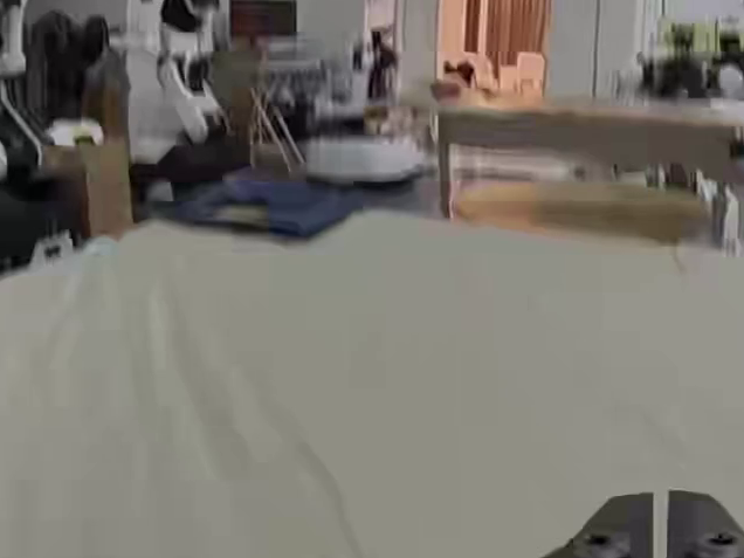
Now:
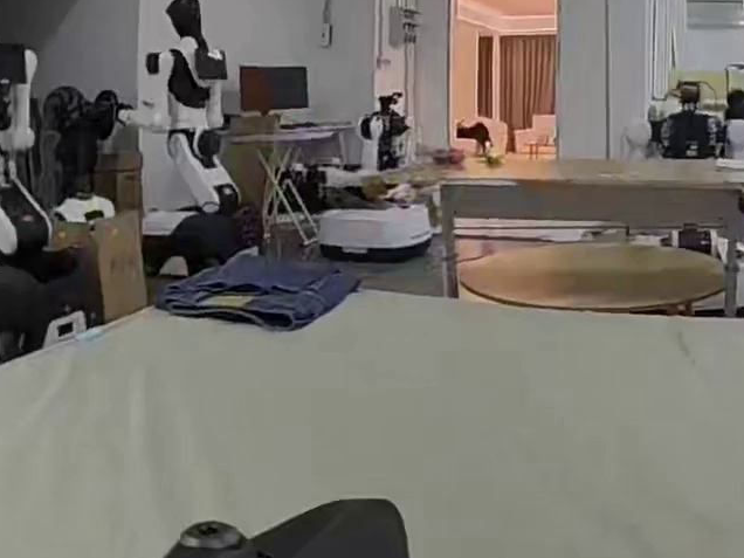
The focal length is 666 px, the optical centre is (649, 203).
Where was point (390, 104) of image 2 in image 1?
[381, 37]
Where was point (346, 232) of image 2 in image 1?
[333, 161]
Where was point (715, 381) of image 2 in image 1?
[713, 302]
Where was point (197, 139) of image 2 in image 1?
[186, 66]
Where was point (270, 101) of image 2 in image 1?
[259, 32]
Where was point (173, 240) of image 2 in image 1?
[160, 167]
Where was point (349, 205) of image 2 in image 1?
[336, 135]
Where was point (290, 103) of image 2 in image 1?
[279, 34]
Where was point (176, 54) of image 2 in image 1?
out of view
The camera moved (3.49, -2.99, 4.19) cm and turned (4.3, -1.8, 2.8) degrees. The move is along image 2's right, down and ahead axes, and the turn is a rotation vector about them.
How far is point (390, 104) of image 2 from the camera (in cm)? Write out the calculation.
Match in image 1: (381, 37)
Lens distortion: too large to triangulate
Depth ≈ 369.4 cm
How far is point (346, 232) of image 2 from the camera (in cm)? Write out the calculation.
Match in image 1: (333, 161)
Lens distortion: too large to triangulate
Depth ≈ 359.3 cm
